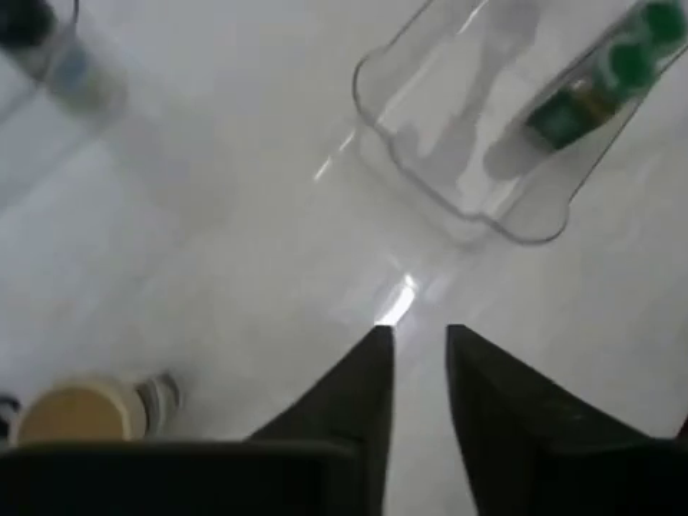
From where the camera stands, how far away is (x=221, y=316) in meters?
0.371

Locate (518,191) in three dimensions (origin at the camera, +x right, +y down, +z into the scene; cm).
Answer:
(15.5, -5.9, 40.1)

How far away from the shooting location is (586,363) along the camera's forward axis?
0.390m

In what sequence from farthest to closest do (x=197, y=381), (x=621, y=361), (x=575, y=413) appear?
(x=621, y=361), (x=197, y=381), (x=575, y=413)

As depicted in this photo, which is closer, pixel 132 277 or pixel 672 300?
pixel 132 277

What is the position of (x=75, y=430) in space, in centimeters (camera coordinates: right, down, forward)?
(-14.0, 9.0, 25.1)

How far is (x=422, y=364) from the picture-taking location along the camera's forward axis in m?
0.379

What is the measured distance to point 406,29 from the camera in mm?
408

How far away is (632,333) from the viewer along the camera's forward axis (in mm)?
396

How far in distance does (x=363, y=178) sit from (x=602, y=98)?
189mm

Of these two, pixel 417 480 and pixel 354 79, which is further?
pixel 354 79

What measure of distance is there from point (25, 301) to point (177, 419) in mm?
143

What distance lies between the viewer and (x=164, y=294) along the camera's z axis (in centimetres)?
37.0

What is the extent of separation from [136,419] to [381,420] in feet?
0.770

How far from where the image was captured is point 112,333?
364 mm

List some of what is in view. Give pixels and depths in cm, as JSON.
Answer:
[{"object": "tan-lidded jar", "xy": [78, 410], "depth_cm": 25.2}]

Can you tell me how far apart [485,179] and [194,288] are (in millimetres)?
259

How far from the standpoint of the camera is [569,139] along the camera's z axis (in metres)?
0.372
